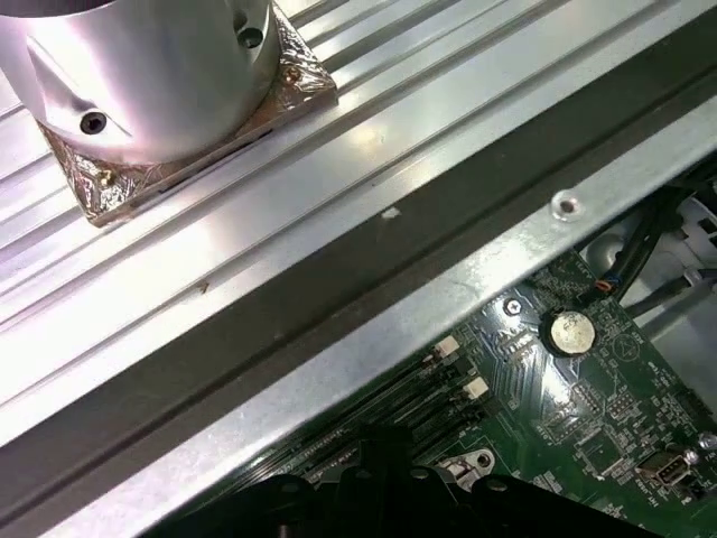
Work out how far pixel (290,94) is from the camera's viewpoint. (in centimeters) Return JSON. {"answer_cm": 26.0}
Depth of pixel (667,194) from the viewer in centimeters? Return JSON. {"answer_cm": 22.8}
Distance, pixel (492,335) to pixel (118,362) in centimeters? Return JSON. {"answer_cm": 18.9}
